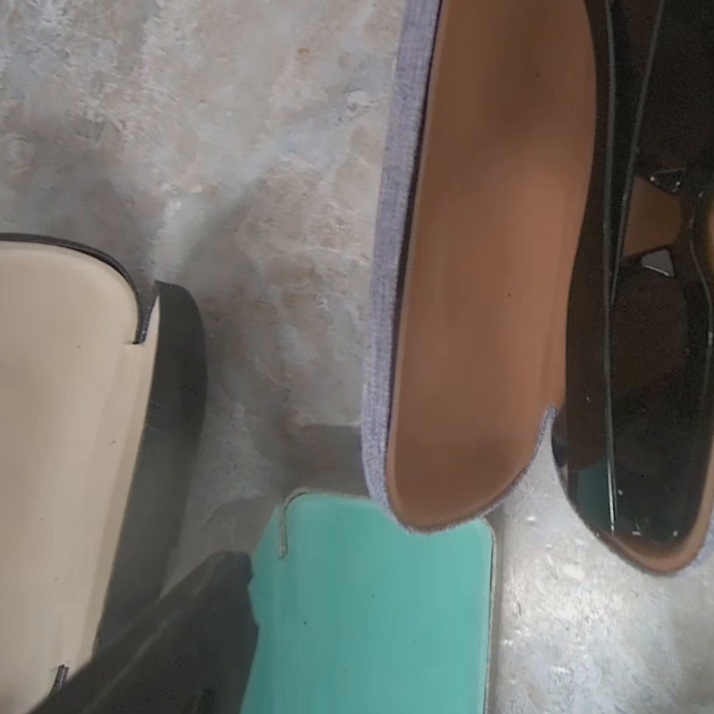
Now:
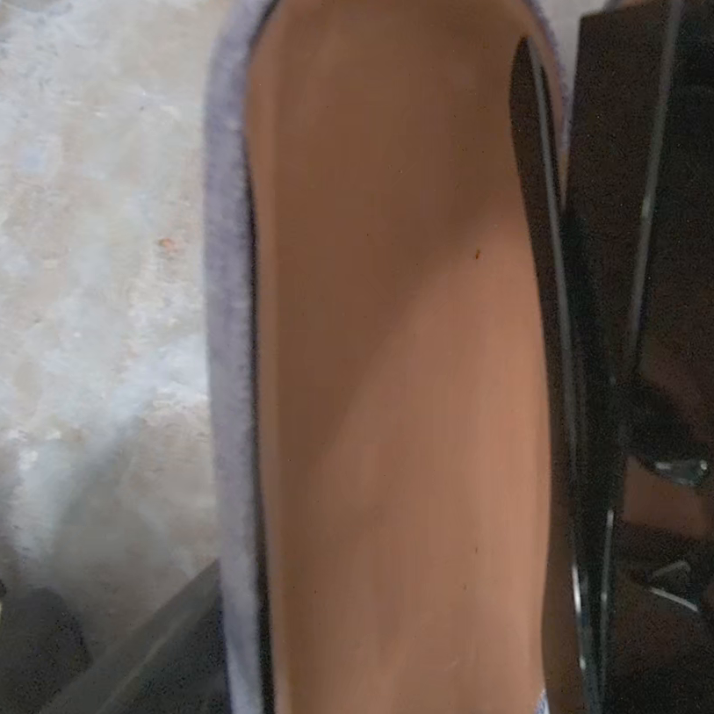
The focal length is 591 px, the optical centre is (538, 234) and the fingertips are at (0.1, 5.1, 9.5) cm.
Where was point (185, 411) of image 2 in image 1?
[296, 176]
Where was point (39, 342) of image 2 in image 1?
[200, 118]
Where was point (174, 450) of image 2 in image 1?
[283, 205]
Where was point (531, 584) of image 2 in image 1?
[552, 309]
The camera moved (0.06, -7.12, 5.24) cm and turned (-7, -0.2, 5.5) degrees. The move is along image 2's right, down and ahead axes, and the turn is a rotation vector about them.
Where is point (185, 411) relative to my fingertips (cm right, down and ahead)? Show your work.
In image 1: (296, 176)
Lens distortion: small
Corrected for the turn = (296, 176) rotated by (7, 0.2, -5.5) degrees = (286, 126)
Shift in y = 126 - 411 = -285 px
Pixels from centre = 126 - 234 = -108 px
Depth = (focal length × move down - pixels from centre × move ahead) / shift = (591 × (-7.12) - (-108) × 5.24) / (-285) = (-4207.92 - (-565.92)) / (-285) = -3642 / (-285) = 12.8 cm
Right of the camera ≈ -7.6 cm
Down from the camera ≈ 3.5 cm
From the fingertips = (right, down, depth) - fingertips = (-7.6, 3.5, 12.8) - (0.1, 5.1, 9.5) = (-7.7, -1.6, 3.3) cm
Between the fingers? no
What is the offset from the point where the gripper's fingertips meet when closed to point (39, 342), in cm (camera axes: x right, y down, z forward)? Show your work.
In image 1: (200, 118)
Lens distortion: small
Corrected for the turn = (200, 118) rotated by (7, 0.2, -5.5) degrees = (180, 76)
Shift in y = 76 - 342 = -266 px
Pixels from centre = 76 - 234 = -158 px
Depth = (focal length × move down - pixels from centre × move ahead) / shift = (591 × (-7.12) - (-158) × 5.24) / (-266) = (-4207.92 - (-827.92)) / (-266) = -3380 / (-266) = 12.7 cm
Right of the camera ≈ -10.7 cm
Down from the camera ≈ 2.1 cm
From the fingertips = (right, down, depth) - fingertips = (-10.7, 2.1, 12.7) - (0.1, 5.1, 9.5) = (-10.8, -3.0, 3.2) cm
Between the fingers? no
